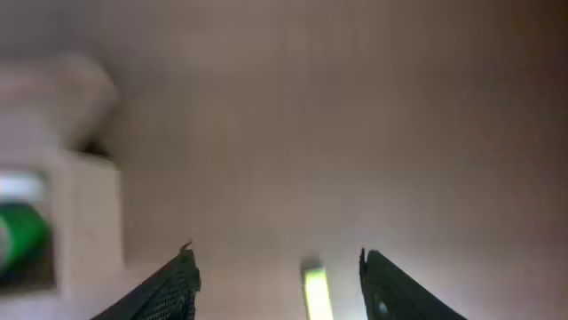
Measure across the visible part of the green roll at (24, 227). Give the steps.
True size ≈ 6.6 cm
Edge pixels: (24, 204), (24, 261)
Size in the image = 261 − 204 = 57 px
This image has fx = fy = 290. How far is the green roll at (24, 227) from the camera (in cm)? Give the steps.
Depth = focal length × true size ÷ size in the image = 290 × 6.6 ÷ 57 = 33.6 cm
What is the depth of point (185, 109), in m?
0.39
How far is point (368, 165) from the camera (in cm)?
38.1
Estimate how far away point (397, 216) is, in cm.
37.2
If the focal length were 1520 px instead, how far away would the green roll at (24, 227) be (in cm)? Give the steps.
Depth = focal length × true size ÷ size in the image = 1520 × 6.6 ÷ 57 = 176.0 cm
